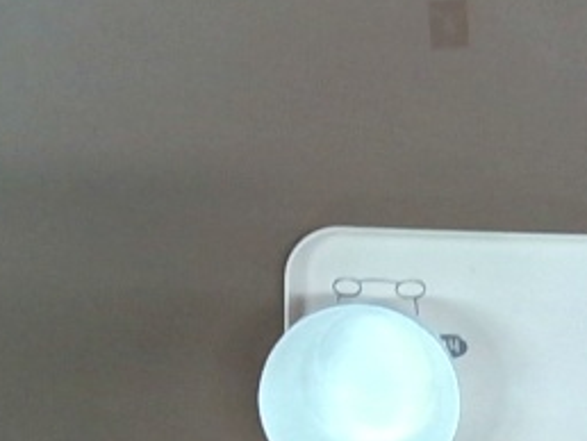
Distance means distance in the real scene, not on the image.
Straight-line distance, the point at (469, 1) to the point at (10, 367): 38.5 cm.
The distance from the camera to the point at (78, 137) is 59.2 cm.
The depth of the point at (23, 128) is 59.8 cm.
